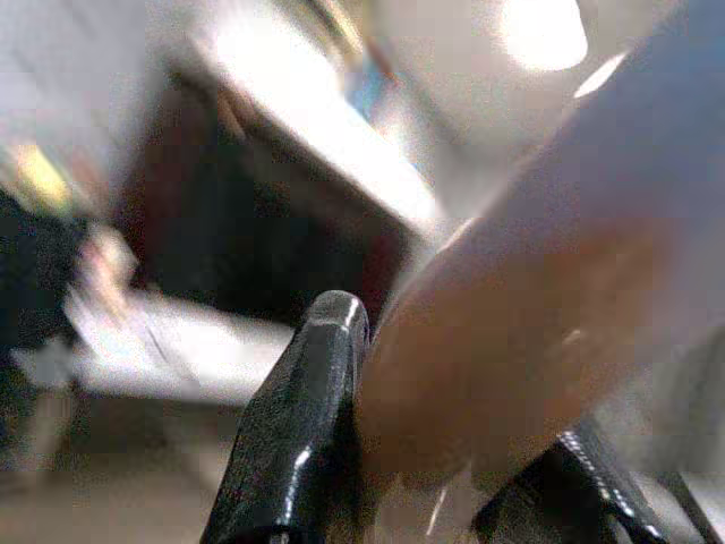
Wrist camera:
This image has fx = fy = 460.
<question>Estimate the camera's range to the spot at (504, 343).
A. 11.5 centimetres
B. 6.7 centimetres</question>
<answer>B. 6.7 centimetres</answer>
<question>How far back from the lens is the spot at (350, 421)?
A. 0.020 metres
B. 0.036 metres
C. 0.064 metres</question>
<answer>C. 0.064 metres</answer>
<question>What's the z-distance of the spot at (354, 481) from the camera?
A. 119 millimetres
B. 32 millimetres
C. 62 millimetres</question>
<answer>C. 62 millimetres</answer>
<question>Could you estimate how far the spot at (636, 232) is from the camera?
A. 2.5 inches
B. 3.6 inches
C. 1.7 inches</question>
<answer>A. 2.5 inches</answer>
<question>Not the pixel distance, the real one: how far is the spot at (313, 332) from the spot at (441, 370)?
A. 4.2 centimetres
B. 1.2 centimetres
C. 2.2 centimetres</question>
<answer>C. 2.2 centimetres</answer>
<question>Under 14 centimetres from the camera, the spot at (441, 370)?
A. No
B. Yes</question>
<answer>B. Yes</answer>
